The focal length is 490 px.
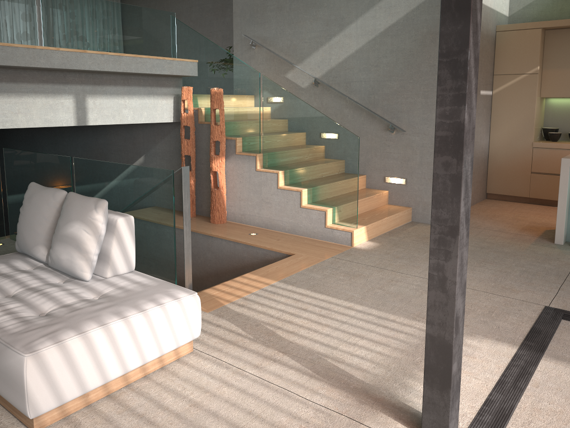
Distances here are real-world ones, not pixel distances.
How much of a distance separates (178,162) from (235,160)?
104 cm

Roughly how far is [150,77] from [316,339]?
4.05 m

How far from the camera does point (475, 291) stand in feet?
12.9

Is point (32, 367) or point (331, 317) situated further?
point (331, 317)

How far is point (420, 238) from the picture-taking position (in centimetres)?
541

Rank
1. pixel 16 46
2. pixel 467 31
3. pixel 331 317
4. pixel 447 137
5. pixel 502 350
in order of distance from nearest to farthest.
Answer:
1. pixel 467 31
2. pixel 447 137
3. pixel 502 350
4. pixel 331 317
5. pixel 16 46

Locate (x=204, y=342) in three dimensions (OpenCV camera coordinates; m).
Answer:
(-0.49, 0.78, 3.11)

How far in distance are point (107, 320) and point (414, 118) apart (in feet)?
14.8

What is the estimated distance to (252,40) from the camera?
709 centimetres

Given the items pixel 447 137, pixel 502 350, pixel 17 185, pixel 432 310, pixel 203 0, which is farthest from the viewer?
pixel 203 0

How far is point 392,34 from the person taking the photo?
5868 millimetres

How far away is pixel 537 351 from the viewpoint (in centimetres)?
301

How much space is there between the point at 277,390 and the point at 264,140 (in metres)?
3.53

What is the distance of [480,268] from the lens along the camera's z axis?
445 centimetres

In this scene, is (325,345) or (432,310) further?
(325,345)

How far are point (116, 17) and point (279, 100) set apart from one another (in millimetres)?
2011

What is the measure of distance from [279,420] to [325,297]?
58.8 inches

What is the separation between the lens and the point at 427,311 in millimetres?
2149

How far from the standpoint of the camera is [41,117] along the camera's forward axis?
4.91m

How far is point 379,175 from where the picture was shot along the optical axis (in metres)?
6.33

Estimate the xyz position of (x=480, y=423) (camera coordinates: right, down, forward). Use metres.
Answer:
(0.90, 0.96, 2.36)

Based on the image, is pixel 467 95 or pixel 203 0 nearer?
pixel 467 95

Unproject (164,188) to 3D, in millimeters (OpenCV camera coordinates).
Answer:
(-868, -185, 3573)
